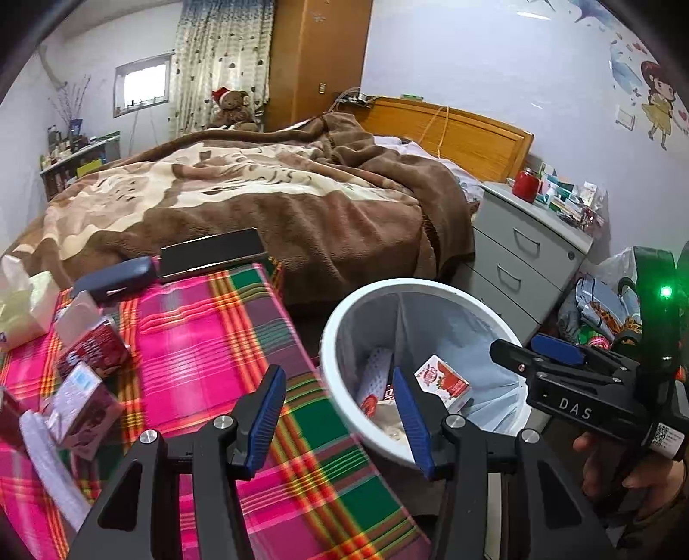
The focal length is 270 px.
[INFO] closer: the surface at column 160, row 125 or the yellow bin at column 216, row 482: Not found.
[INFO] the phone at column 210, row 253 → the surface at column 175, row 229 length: 8.2 inches.
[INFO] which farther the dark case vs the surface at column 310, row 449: The dark case.
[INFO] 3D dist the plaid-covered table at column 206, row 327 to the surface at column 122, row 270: 6.5 inches.
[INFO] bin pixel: column 344, row 414
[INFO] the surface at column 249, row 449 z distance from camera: 2.6 inches.
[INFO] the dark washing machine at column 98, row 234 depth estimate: No dark washing machine in this image.
